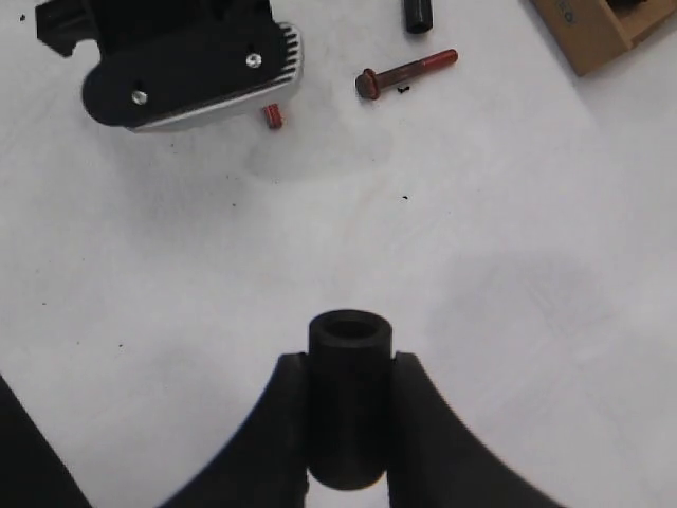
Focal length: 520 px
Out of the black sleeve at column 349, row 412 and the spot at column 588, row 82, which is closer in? the black sleeve at column 349, row 412
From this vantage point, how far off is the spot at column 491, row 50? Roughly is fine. 38 cm
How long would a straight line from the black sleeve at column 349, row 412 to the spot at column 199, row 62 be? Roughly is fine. 14 cm
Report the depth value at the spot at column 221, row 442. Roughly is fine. 33 cm
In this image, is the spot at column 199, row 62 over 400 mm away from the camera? no
